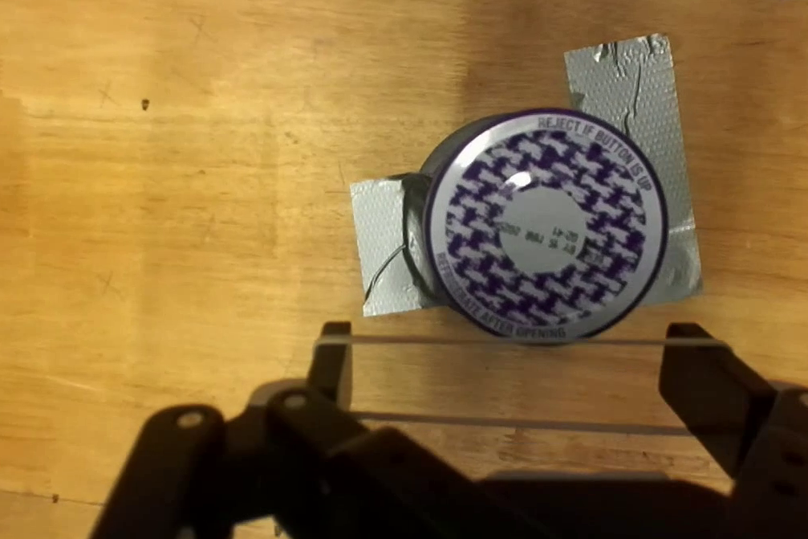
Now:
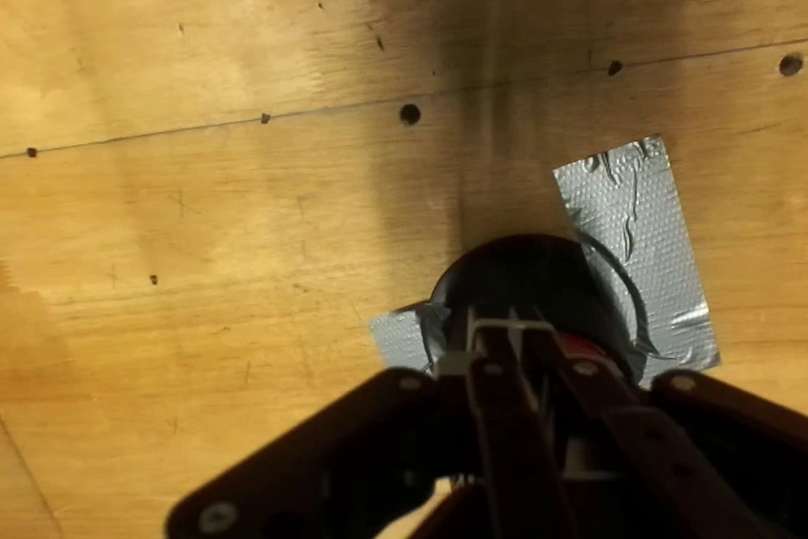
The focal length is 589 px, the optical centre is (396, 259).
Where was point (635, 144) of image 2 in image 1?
[643, 39]
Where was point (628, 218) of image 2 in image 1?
[628, 113]
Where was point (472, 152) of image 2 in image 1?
[491, 21]
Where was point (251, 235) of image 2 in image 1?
[258, 72]
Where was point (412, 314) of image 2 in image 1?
[397, 185]
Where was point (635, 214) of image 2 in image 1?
[635, 110]
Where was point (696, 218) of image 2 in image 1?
[692, 124]
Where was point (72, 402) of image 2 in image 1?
[5, 236]
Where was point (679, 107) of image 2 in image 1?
[686, 9]
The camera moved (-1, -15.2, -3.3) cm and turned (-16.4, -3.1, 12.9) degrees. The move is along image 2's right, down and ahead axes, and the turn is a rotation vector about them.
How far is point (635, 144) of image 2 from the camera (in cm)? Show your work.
In image 1: (643, 39)
Lens distortion: small
With the camera's turn undone = (643, 39) rotated by (16.4, 3.1, -12.9) degrees = (643, -261)
Disparity in y = -261 − 144 = -405 px
Pixels from centre = -261 − 259 = -520 px
Depth = (focal length × move down − pixels from centre × move ahead) ÷ disparity = (589 × (-15.2) − (-520) × (-3.3)) ÷ (-405) = (-8952.8 − 1716) ÷ (-405) = -10668.8 ÷ (-405) = 26.3 cm
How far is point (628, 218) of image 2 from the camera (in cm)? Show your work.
In image 1: (628, 113)
Lens distortion: small
With the camera's turn undone = (628, 113) rotated by (16.4, 3.1, -12.9) degrees = (635, -154)
Disparity in y = -154 − 218 = -372 px
Pixels from centre = -154 − 259 = -413 px
Depth = (focal length × move down − pixels from centre × move ahead) ÷ disparity = (589 × (-15.2) − (-413) × (-3.3)) ÷ (-372) = (-8952.8 − 1362.9) ÷ (-372) = -10315.7 ÷ (-372) = 27.7 cm
